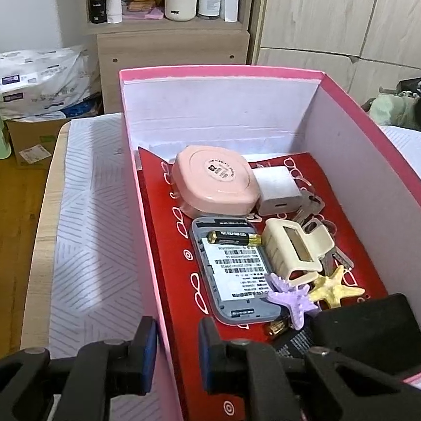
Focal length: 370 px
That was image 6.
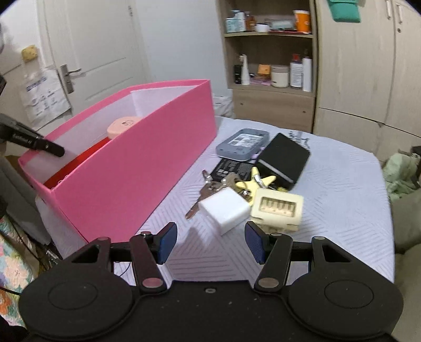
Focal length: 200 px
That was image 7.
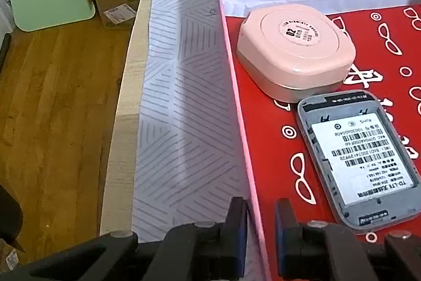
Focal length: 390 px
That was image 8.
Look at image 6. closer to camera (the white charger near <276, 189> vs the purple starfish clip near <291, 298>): the purple starfish clip
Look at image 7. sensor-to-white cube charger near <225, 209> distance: 19.2cm
